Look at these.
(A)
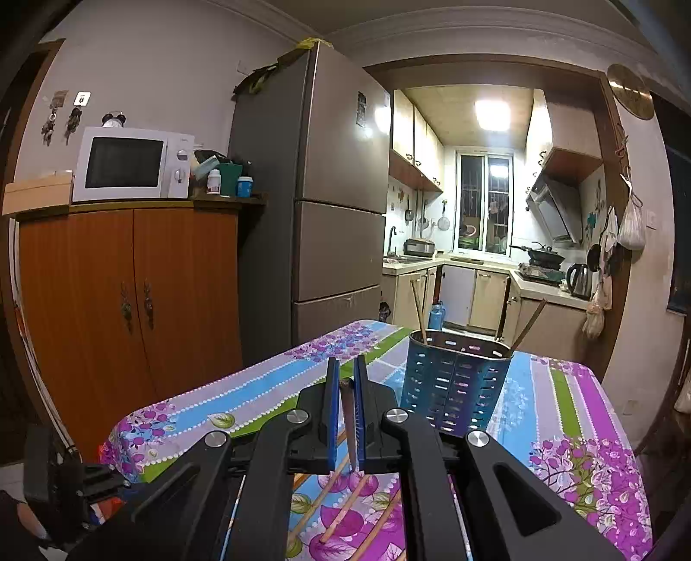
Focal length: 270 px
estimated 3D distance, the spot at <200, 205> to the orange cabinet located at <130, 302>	396 millimetres.
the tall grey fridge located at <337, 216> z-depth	970 millimetres.
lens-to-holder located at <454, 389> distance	320 millimetres.
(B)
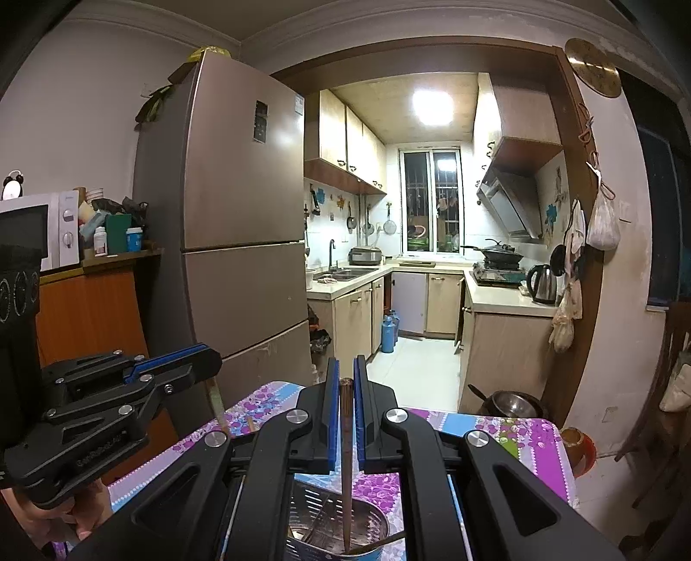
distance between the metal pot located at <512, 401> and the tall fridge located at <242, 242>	1489 millimetres.
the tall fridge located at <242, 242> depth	808 millimetres.
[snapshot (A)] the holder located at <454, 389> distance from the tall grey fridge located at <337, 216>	792 millimetres.
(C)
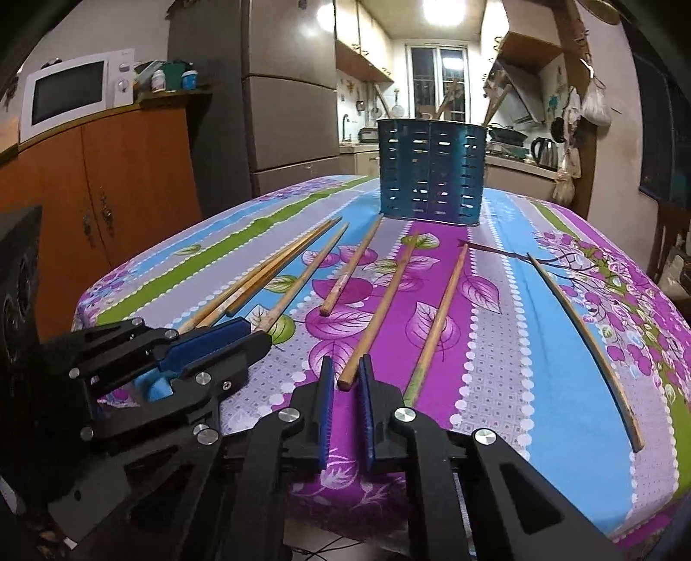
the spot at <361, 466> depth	87 millimetres.
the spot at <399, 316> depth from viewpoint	169 millimetres.
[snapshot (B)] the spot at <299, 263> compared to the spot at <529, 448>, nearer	The spot at <529, 448>.
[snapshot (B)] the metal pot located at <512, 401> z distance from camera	1143 millimetres.
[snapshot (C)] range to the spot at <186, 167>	748 millimetres.
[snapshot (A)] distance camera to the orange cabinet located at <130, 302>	617 millimetres.
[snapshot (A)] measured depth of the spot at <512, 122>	1835 millimetres.
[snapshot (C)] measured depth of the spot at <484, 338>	145 millimetres.
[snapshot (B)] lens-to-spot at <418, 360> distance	2346 millimetres.
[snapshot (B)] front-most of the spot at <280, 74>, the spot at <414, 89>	The spot at <280, 74>.
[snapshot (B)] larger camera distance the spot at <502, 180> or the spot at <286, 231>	The spot at <502, 180>.
